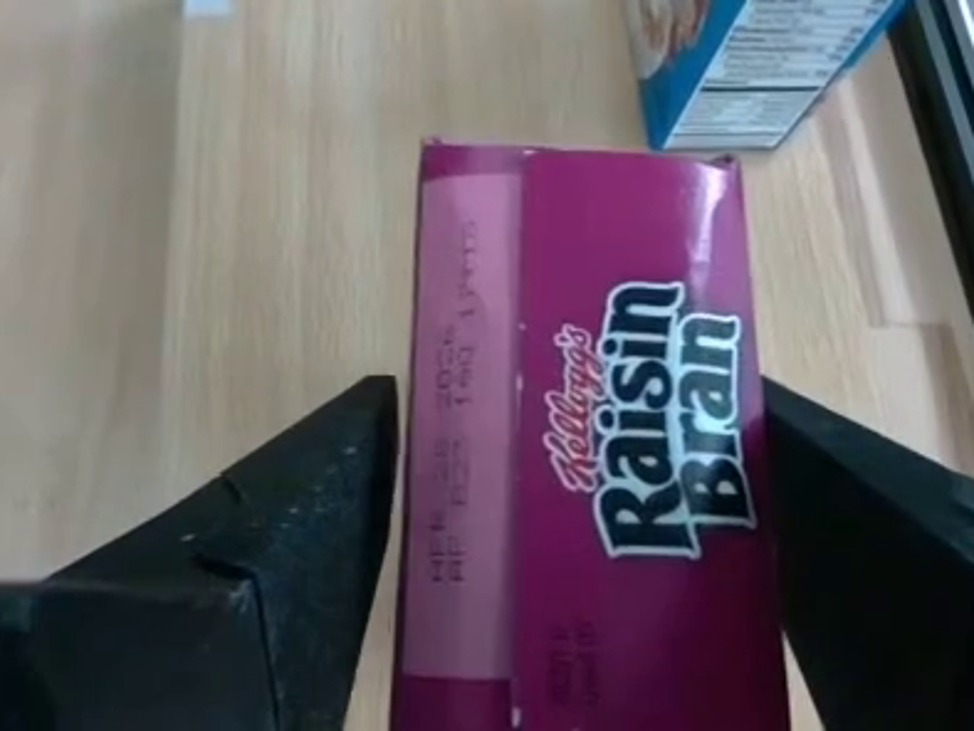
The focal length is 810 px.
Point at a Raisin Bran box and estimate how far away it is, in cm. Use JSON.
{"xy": [589, 596], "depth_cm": 8.2}
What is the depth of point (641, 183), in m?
0.096
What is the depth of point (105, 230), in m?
0.265
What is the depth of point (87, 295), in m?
0.257
